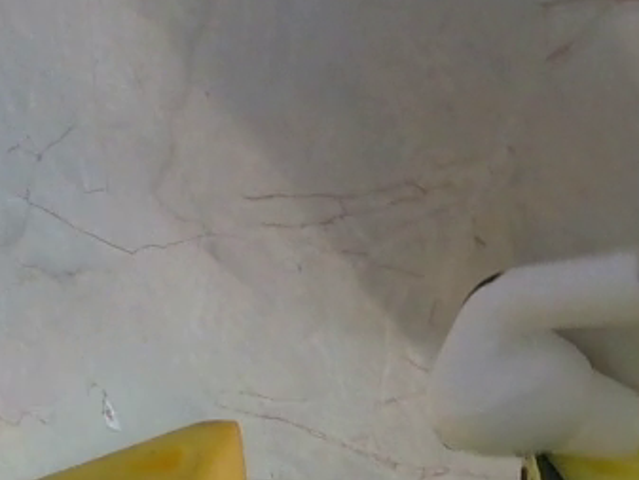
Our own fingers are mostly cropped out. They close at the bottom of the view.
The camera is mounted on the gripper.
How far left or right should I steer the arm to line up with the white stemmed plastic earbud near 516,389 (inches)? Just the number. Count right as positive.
+0.6
